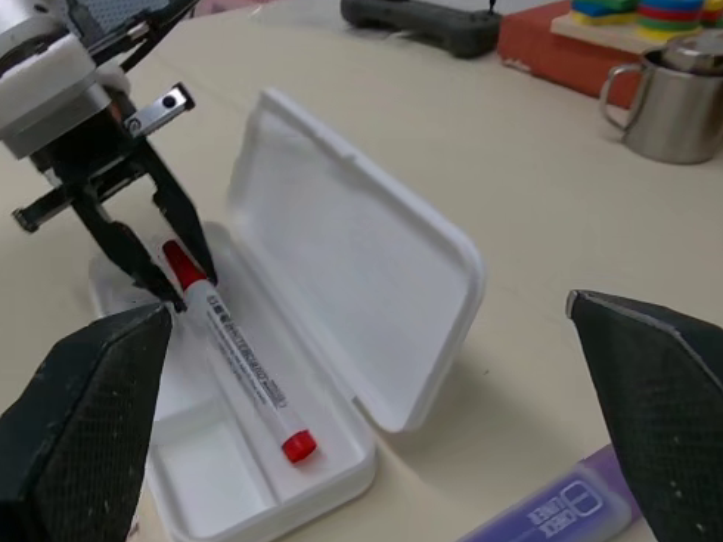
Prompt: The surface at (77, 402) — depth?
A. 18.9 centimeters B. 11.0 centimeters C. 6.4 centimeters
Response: C. 6.4 centimeters

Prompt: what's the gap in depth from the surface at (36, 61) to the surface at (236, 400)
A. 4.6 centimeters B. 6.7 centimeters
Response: A. 4.6 centimeters

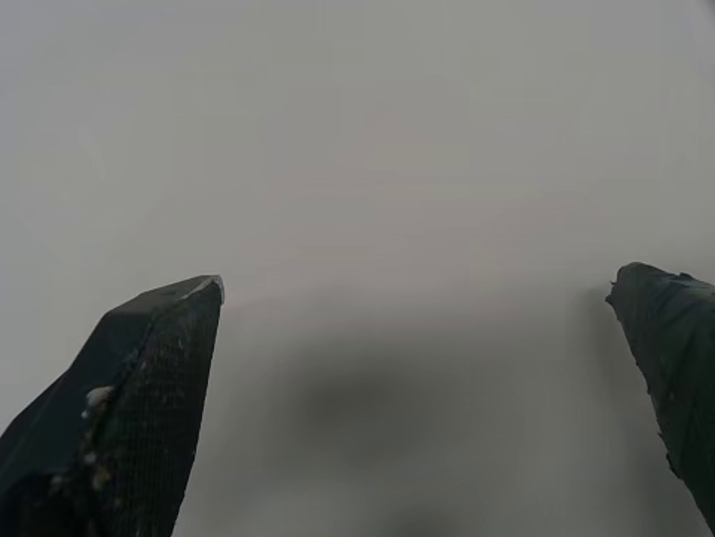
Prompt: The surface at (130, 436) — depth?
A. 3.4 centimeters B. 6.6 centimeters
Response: B. 6.6 centimeters

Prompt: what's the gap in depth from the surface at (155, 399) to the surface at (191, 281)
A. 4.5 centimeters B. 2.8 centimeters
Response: B. 2.8 centimeters

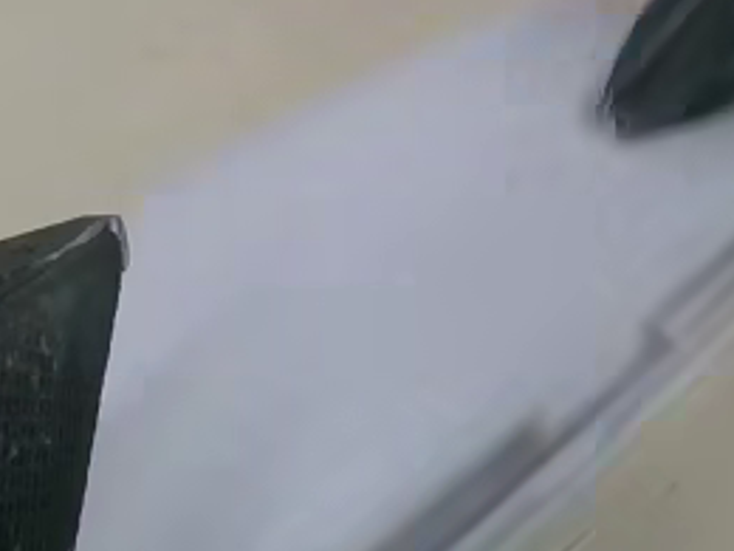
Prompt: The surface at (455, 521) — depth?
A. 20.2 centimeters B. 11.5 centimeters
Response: A. 20.2 centimeters

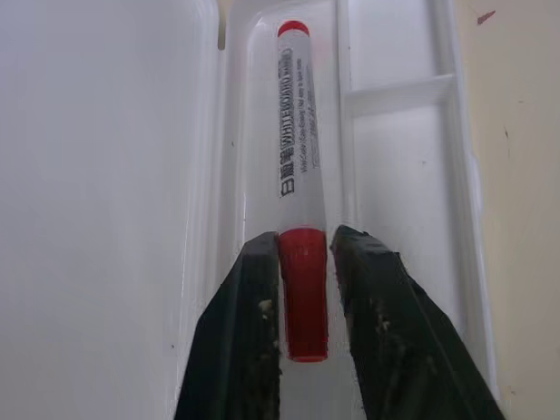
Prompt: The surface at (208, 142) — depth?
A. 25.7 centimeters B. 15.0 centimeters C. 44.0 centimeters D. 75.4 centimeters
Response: B. 15.0 centimeters

